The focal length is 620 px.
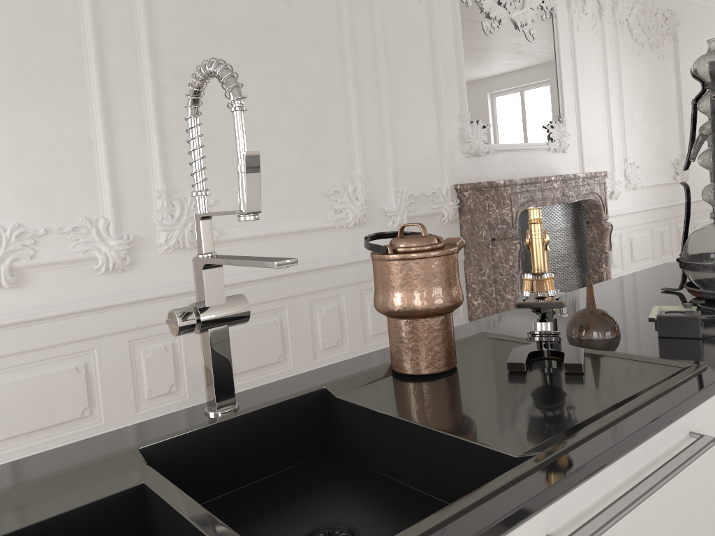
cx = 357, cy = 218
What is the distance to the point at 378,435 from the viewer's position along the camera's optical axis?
1.01 metres

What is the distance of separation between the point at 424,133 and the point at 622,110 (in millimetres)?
3050

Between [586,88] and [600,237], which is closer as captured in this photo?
[600,237]

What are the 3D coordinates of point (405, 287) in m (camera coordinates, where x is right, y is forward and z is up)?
(0.09, 1.13, -0.13)

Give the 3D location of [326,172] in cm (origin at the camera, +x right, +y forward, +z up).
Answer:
(-21, 414, 31)

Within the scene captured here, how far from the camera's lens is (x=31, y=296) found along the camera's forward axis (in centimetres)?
300

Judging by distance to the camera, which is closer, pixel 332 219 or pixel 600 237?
pixel 332 219

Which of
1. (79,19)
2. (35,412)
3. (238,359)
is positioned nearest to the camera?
(35,412)

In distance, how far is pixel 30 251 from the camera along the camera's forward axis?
3.00 metres

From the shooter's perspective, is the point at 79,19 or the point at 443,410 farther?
the point at 79,19

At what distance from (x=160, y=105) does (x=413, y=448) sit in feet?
9.60

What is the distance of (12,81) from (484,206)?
127 inches

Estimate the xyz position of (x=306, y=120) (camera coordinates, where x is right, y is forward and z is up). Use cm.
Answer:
(-33, 406, 65)

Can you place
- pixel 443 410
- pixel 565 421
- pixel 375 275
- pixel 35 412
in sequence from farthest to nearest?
pixel 35 412
pixel 375 275
pixel 443 410
pixel 565 421

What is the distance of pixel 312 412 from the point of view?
3.61ft

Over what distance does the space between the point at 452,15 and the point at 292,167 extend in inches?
79.7

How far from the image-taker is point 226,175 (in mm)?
3679

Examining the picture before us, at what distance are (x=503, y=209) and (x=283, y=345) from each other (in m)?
1.93

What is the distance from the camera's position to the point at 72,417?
10.1 feet

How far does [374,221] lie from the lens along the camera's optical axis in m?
4.40

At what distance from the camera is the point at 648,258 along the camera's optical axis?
22.8ft

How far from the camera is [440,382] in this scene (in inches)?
43.7

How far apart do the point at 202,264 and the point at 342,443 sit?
0.40 m
